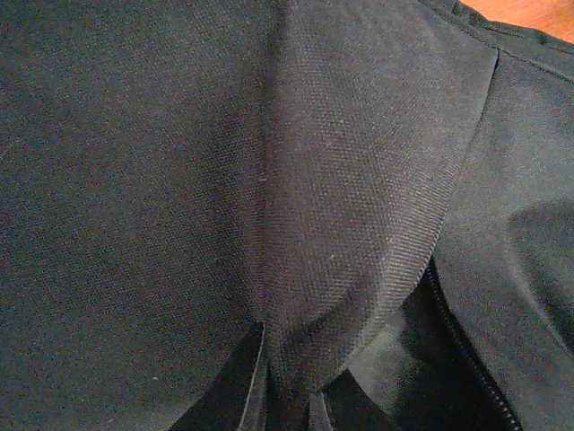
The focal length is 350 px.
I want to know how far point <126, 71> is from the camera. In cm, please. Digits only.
13.5

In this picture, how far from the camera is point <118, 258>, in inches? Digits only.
4.9

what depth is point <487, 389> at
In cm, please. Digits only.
14.8

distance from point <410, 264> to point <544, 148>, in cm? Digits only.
14.8

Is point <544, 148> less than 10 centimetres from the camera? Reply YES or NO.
NO.

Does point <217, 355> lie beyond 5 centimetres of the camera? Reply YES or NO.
YES.

